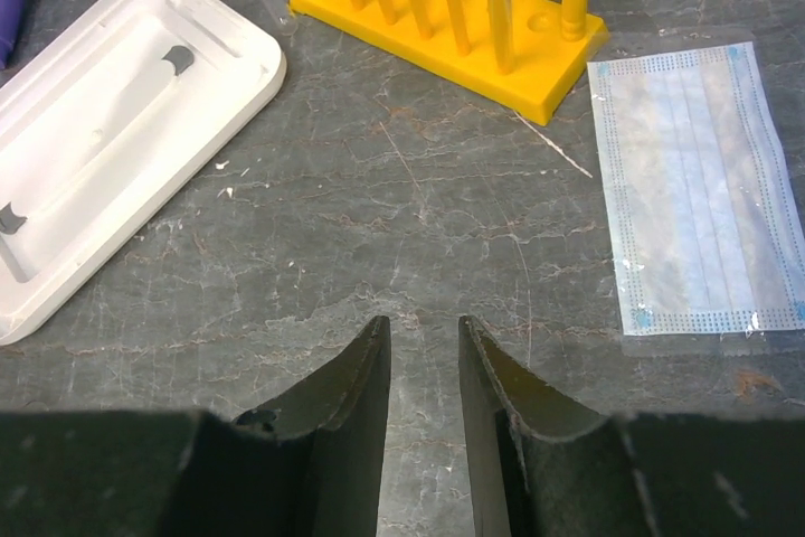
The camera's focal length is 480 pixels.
Q1. Switching sharp focus from the pale blue rectangular face mask to the white lid, should the focus distance move farther or nearer?
(A) farther (B) nearer
A1. (A)

Q2. On which side of the pale blue rectangular face mask, right or left as the camera sees it, should a brace go so it doesn't tip when the gripper pulls it sideways?
(A) right (B) left
A2. (B)

Q3. Would turning the camera left reduce the error in centring the white lid?
(A) no (B) yes
A3. (B)

Q4. From the camera's view, to catch the pale blue rectangular face mask before it topples sideways into the white lid, put the support on its right or left side?
(A) left (B) right
A4. (A)

